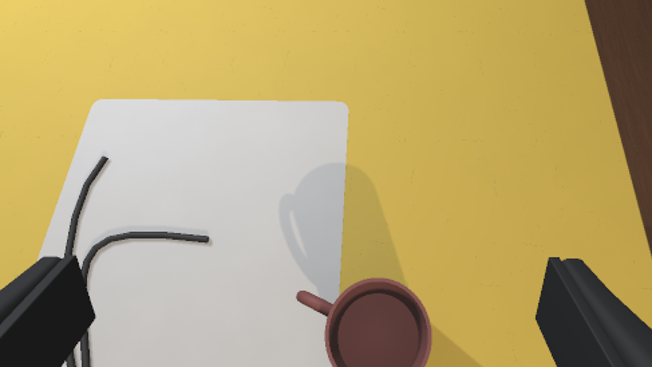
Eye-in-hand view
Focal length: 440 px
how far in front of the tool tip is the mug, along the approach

about 22.3 centimetres

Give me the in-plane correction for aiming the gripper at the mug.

right: 2.1 centimetres / down: 27.0 centimetres

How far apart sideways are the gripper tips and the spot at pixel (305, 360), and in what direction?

left: 4.4 centimetres

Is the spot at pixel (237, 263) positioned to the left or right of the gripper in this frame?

left

